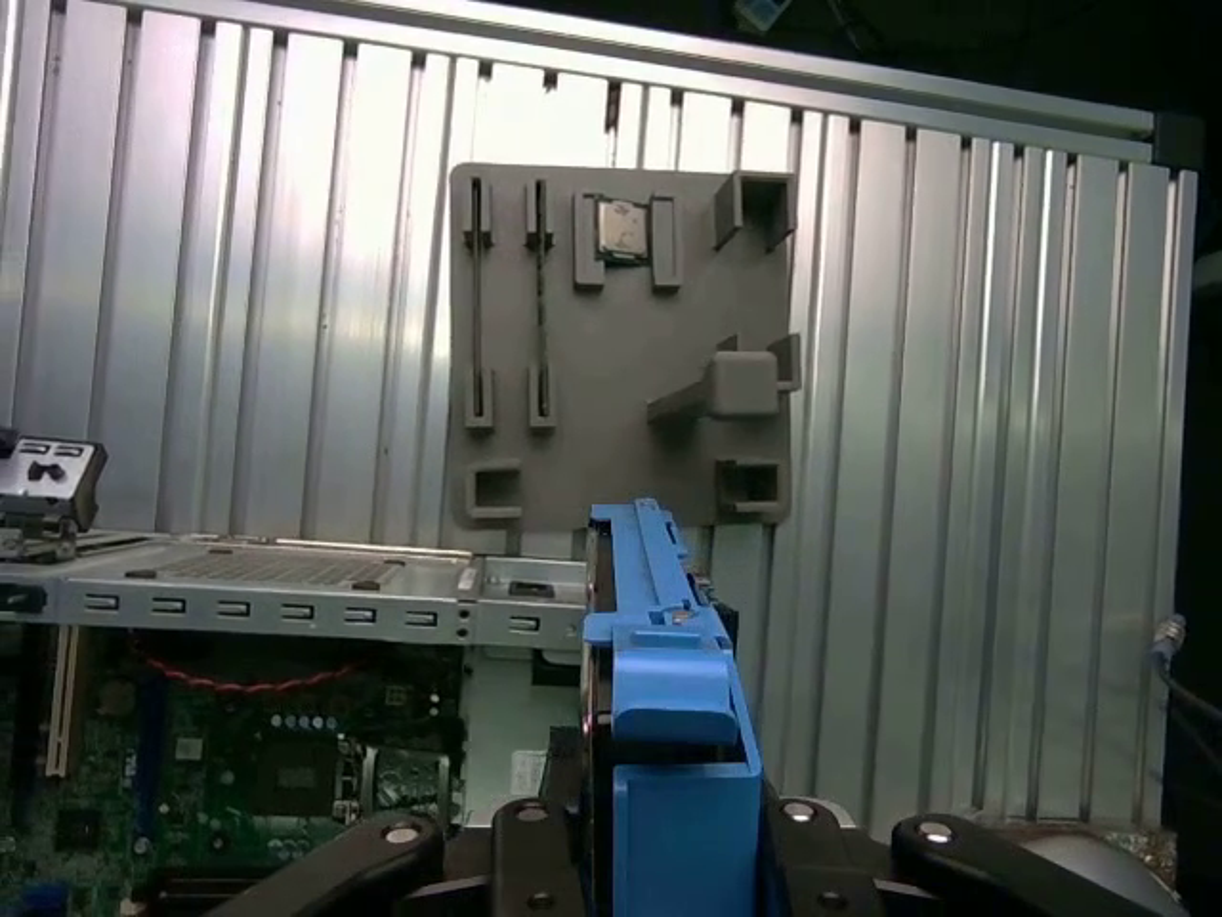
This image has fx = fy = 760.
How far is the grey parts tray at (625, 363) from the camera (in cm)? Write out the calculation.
Real span ≈ 20.2 cm
Edges: (453, 346), (798, 351)
Apparent span = √((798 - 453)² + (351 - 346)²) = 345 px
Distance = focal length · real span / apparent span = 760 · 20.2 / 345 = 44.5 cm
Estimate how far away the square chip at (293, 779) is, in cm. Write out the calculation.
Real span ≈ 4.4 cm
Edges: (292, 814), (296, 736)
Apparent span = √((296 - 292)² + (814 - 736)²) = 78 px
Distance = focal length · real span / apparent span = 760 · 4.4 / 78 = 42.9 cm
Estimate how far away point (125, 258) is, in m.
0.426
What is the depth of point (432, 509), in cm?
44.8
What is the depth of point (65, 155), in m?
0.422
